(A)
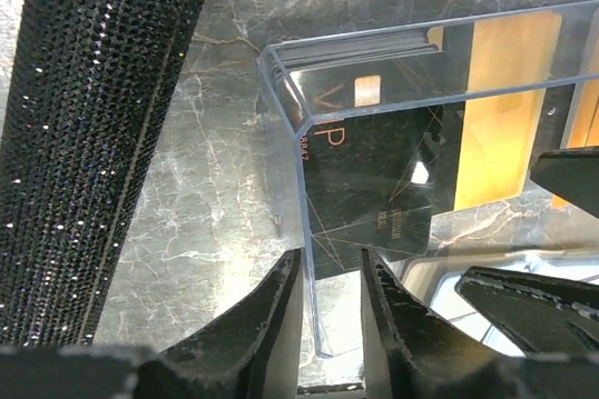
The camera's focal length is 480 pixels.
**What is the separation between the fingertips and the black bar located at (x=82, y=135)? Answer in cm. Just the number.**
8

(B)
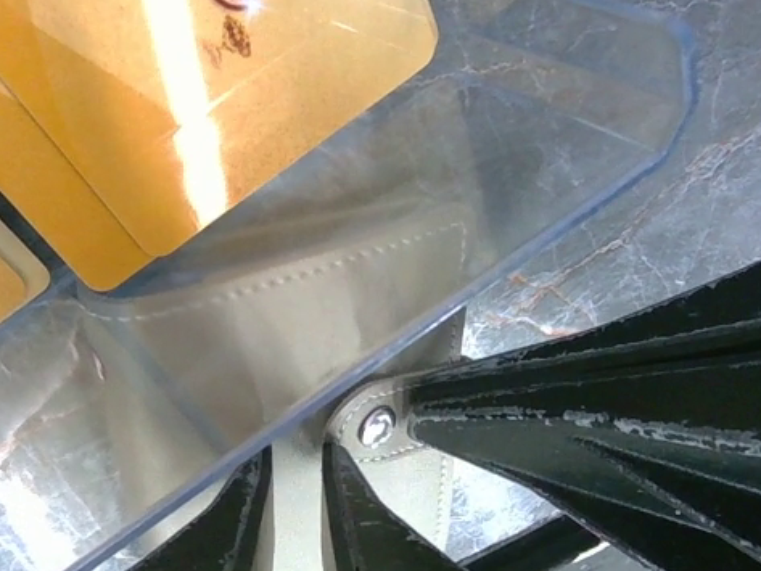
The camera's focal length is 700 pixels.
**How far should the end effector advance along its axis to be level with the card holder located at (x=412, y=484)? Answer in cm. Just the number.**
1

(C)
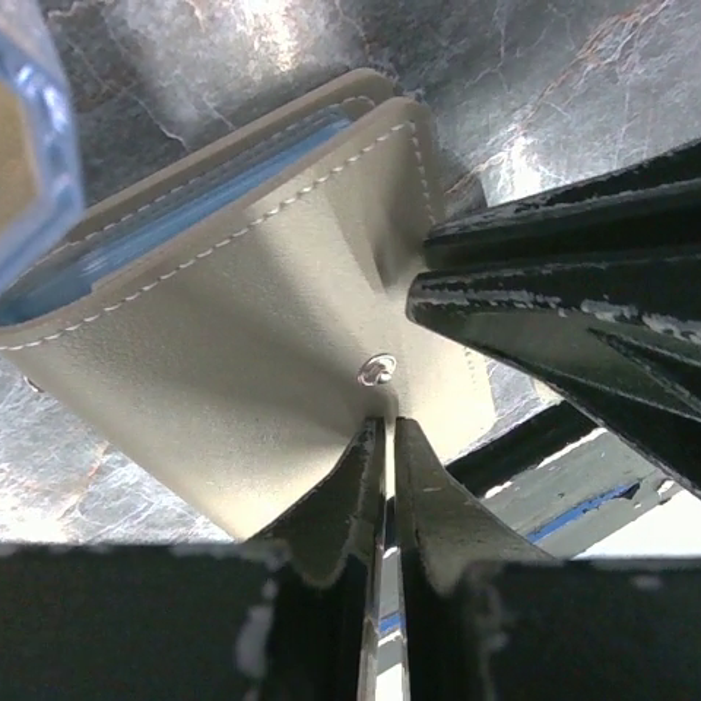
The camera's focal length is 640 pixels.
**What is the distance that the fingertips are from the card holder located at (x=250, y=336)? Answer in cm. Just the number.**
5

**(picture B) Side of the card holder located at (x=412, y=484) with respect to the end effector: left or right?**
right

